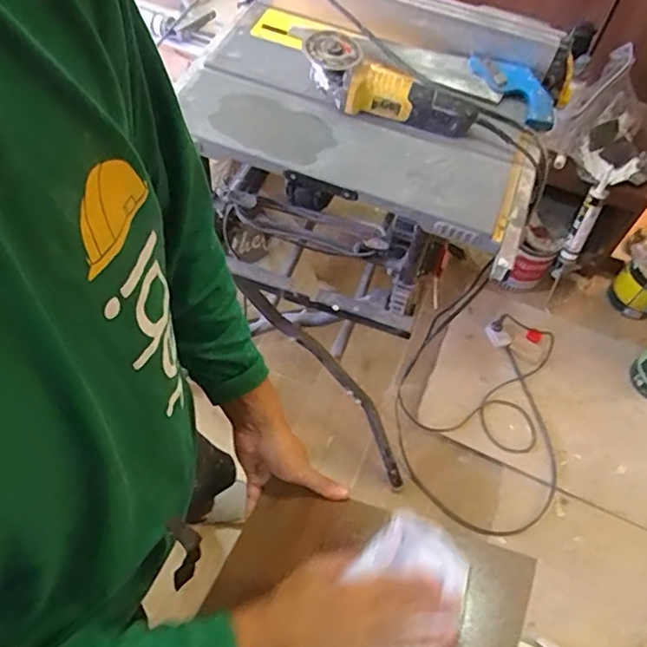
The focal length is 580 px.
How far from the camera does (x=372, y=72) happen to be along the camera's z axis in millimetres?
888

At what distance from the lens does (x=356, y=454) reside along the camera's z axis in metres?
1.587

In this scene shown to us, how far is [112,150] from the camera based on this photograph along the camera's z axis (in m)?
0.300

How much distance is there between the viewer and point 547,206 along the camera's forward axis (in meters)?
1.632

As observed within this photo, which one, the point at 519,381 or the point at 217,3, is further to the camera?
the point at 519,381

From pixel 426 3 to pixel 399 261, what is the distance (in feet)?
1.383

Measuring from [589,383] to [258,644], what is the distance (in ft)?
4.632

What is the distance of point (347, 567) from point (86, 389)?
0.355m

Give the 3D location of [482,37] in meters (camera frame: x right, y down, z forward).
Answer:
(0.273, -0.490, 0.987)

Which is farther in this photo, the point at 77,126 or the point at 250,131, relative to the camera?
the point at 250,131

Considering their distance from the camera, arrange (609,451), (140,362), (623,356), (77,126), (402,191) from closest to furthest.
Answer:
(77,126) < (140,362) < (402,191) < (609,451) < (623,356)

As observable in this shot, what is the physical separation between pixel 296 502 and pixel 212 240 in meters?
0.332

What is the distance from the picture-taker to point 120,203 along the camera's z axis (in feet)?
1.045

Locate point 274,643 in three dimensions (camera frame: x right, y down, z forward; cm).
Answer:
(-4.5, 29.2, 52.4)

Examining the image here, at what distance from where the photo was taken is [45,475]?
0.314 m

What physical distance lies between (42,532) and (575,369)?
162.1cm

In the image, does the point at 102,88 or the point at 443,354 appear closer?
the point at 102,88

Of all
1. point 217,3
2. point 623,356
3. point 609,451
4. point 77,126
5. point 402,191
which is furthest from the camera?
point 623,356

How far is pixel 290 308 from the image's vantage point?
1289 mm

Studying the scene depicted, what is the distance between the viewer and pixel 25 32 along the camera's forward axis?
0.237m

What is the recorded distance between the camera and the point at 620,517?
57.83 inches

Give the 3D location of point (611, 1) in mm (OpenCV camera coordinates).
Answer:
(698, -782, 1396)

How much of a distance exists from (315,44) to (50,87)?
693mm
